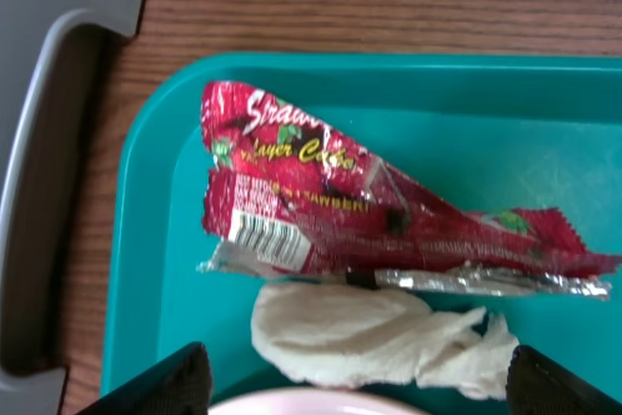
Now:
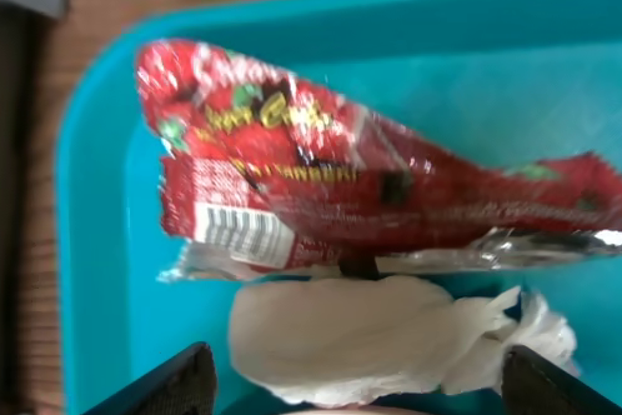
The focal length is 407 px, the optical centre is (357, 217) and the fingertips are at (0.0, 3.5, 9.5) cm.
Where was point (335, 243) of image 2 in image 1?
[344, 257]
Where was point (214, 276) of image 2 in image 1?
[241, 271]
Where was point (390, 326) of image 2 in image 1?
[381, 327]
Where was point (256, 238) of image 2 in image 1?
[279, 244]
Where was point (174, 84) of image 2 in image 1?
[229, 115]
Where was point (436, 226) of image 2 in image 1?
[425, 254]
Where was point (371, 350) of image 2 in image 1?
[365, 344]
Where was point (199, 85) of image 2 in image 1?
[250, 119]
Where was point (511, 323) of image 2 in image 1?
[476, 336]
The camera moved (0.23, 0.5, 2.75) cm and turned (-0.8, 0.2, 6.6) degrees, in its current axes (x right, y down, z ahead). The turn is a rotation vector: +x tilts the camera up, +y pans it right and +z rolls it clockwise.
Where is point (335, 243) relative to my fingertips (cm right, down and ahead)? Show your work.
In image 1: (344, 257)
Lens distortion: small
Corrected for the turn = (344, 257) rotated by (0.8, -0.2, -6.6) degrees = (347, 253)
Disparity in x = 347 - 335 = 12 px
Pixels from centre = 347 - 357 = -10 px
Depth = (focal length · move right - pixels from centre · move ahead) / disparity = (407 · 0.23 - (-10) · 2.75) / 12 = (93.61 - (-27.5)) / 12 = 121.11 / 12 = 10.1 cm
Right of the camera = (x - centre x) · depth / focal length = (335 - 357) · 10.1 / 407 = -0.5 cm
Down from the camera = (y - centre y) · depth / focal length = (243 - 217) · 10.1 / 407 = 0.6 cm
Offset = (right, down, depth) - fingertips = (-0.5, 0.6, 10.1) - (0.0, 3.5, 9.5) = (-0.5, -2.9, 0.6) cm
Would closing now pinch that exact spot? no
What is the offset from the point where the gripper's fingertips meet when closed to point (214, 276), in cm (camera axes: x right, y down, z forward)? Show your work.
In image 1: (241, 271)
Lens distortion: small
Corrected for the turn = (241, 271) rotated by (0.8, -0.2, -6.6) degrees = (246, 278)
Disparity in x = 246 - 214 = 32 px
Pixels from centre = 246 - 357 = -111 px
Depth = (focal length · move right - pixels from centre · move ahead) / disparity = (407 · 0.23 - (-111) · 2.75) / 32 = (93.61 - (-305.25)) / 32 = 398.86 / 32 = 12.5 cm
Right of the camera = (x - centre x) · depth / focal length = (214 - 357) · 12.5 / 407 = -4.4 cm
Down from the camera = (y - centre y) · depth / focal length = (276 - 217) · 12.5 / 407 = 1.8 cm
Offset = (right, down, depth) - fingertips = (-4.4, 1.8, 12.5) - (0.0, 3.5, 9.5) = (-4.4, -1.7, 3.0) cm
Would closing now pinch that exact spot? no
